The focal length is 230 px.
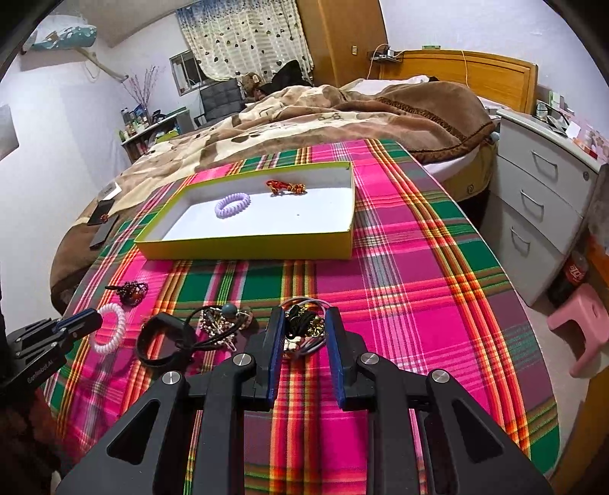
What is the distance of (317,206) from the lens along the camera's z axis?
282 mm

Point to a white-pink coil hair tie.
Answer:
(110,328)

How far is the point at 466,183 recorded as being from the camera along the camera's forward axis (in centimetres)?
62.6

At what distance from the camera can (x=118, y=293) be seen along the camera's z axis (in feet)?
0.70

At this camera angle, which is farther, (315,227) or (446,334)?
(315,227)

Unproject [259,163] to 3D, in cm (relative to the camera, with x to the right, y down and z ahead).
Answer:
(-8.8, -18.6, 44.3)

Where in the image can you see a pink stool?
(586,324)

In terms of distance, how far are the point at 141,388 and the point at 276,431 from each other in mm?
128

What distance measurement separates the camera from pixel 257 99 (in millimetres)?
2027

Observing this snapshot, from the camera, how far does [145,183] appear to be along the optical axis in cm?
71.2

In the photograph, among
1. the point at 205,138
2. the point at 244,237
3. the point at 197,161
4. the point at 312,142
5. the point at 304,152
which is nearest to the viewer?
the point at 244,237

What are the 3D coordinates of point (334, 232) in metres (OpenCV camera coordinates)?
(0.026, -0.019, 0.192)

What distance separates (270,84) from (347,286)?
8.412ft

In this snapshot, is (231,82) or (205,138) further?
(231,82)

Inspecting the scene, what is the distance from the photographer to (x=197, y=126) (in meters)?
2.09

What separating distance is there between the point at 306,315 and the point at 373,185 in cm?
23.5

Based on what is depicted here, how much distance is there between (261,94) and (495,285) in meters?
2.56

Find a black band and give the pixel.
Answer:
(162, 339)

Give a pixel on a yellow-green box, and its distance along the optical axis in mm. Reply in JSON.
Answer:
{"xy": [244, 248], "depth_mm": 224}

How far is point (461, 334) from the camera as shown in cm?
13.7

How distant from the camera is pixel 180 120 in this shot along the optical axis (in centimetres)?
193.8

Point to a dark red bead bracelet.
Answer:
[131,291]

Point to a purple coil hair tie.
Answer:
(233,205)
